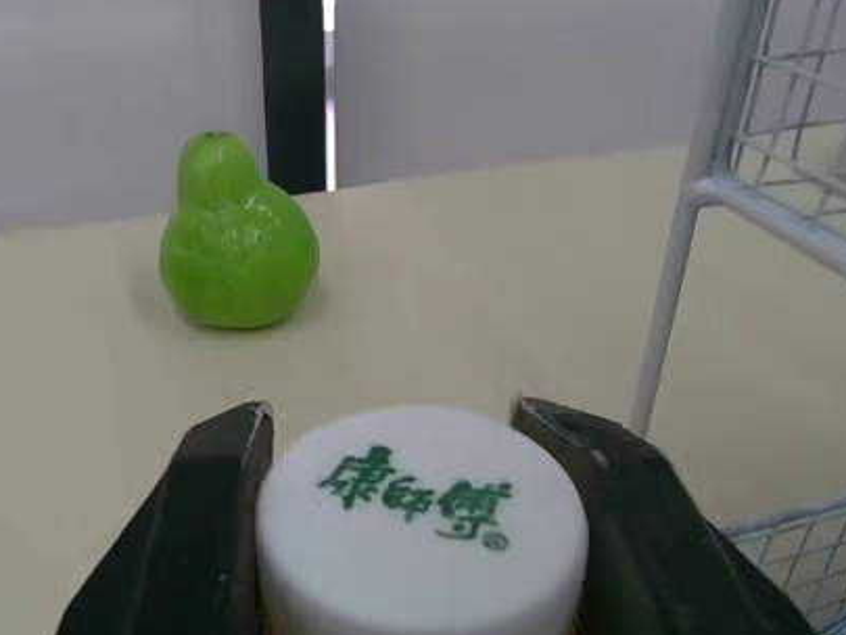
need width of the green pear
No need to be exact.
Answer:
68 mm
Estimate how far from the lens the white cap is. No need to be exact.
Answer:
70 mm
